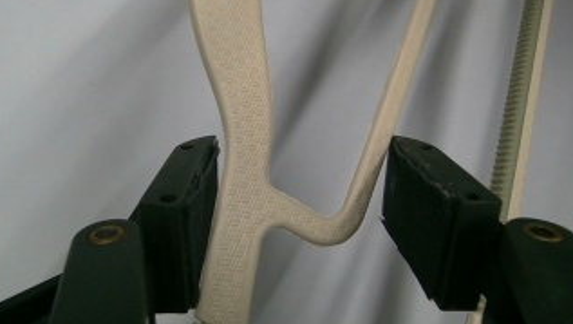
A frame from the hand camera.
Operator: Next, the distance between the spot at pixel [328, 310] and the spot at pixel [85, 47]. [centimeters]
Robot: around 13.1 cm
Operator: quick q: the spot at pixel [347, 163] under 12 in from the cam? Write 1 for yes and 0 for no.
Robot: 1
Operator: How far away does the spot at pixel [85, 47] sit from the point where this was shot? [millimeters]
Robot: around 147 mm
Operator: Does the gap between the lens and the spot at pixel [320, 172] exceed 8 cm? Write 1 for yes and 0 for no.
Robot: 1
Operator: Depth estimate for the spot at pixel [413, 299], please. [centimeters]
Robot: around 14.5 cm
